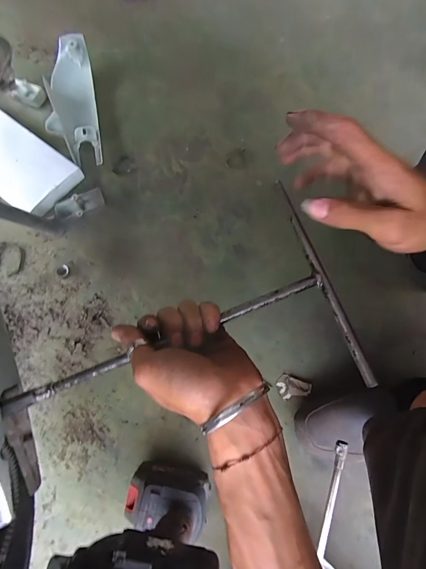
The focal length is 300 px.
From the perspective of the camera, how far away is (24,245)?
597 mm

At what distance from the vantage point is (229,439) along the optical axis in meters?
0.197

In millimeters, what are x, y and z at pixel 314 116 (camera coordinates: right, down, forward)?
(75, -124, 222)

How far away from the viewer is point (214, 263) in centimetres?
59.7

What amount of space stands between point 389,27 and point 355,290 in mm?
716

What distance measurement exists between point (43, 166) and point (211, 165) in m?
0.344

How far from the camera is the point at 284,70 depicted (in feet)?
2.438

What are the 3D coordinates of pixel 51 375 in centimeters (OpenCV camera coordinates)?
(-28.3, 15.9, 52.7)

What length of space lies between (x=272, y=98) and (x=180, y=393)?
28.69 inches

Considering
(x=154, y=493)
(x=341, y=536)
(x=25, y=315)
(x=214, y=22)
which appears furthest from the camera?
(x=214, y=22)

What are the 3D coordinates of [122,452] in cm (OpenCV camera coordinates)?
(-15.0, 27.7, 49.8)

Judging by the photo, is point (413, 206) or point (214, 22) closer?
point (413, 206)

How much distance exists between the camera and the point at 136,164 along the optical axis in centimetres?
66.2

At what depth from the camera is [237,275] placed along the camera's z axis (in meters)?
0.589

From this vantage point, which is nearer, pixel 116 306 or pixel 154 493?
pixel 154 493

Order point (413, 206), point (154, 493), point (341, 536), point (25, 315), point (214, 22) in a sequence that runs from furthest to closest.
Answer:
1. point (214, 22)
2. point (25, 315)
3. point (341, 536)
4. point (154, 493)
5. point (413, 206)

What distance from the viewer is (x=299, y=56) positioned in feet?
2.528

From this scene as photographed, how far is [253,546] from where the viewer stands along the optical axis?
187 mm

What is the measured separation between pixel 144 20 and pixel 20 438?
98.6cm

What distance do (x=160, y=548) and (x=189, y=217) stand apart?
50.6 cm

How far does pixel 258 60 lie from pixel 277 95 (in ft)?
0.291

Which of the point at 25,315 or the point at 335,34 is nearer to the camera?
the point at 25,315

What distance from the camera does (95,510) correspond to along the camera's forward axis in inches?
18.35
